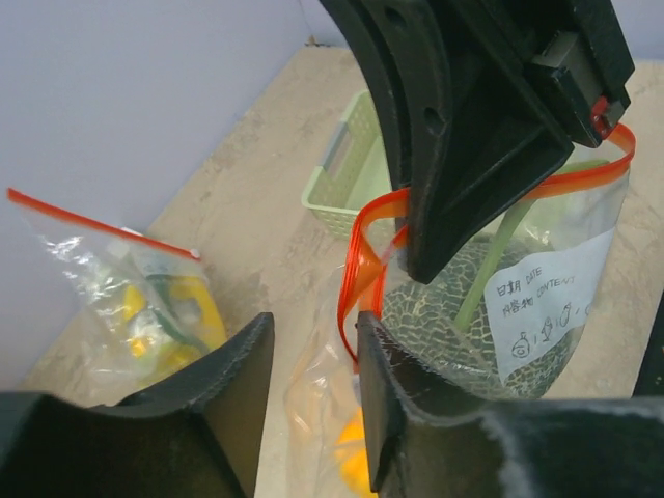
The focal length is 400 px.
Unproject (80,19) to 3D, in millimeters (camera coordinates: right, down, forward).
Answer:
(-349, -317, 541)

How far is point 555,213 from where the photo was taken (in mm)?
188

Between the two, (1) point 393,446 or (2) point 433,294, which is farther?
(2) point 433,294

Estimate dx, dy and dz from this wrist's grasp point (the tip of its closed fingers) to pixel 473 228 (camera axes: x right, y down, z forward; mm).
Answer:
(65, -35, 19)

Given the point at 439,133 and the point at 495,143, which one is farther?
the point at 495,143

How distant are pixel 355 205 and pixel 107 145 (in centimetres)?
39.5

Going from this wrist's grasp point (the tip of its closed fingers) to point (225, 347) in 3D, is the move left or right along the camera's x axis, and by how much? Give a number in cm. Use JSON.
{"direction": "left", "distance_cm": 2.1}

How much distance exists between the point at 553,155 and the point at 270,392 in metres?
0.402

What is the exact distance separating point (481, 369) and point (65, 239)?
0.394 metres

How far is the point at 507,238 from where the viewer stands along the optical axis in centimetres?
18.3

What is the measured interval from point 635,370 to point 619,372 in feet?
0.042

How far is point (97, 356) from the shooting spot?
36.6cm

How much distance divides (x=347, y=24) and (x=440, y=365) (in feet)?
0.498

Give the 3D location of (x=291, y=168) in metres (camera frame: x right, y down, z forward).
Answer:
(-0.075, -0.137, 0.657)

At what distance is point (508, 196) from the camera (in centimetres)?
16.0

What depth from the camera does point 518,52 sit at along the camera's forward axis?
113 millimetres

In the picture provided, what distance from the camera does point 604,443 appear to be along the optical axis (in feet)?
0.100

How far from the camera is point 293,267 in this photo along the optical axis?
1.802 feet

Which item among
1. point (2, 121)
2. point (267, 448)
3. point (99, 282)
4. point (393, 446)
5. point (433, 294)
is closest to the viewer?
point (393, 446)

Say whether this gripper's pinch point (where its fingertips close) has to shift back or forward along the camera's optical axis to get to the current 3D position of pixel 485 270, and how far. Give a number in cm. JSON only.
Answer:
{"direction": "forward", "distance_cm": 3.9}

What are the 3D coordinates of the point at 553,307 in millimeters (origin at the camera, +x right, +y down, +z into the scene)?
(107, 27, 199)

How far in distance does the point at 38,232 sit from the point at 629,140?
1.484ft

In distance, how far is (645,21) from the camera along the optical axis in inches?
21.23

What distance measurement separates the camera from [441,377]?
87 mm

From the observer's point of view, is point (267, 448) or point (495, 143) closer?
point (495, 143)

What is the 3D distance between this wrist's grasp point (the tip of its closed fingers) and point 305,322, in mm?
357

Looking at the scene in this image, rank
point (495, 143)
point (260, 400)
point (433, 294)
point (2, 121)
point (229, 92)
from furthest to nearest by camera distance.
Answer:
point (229, 92), point (2, 121), point (433, 294), point (495, 143), point (260, 400)
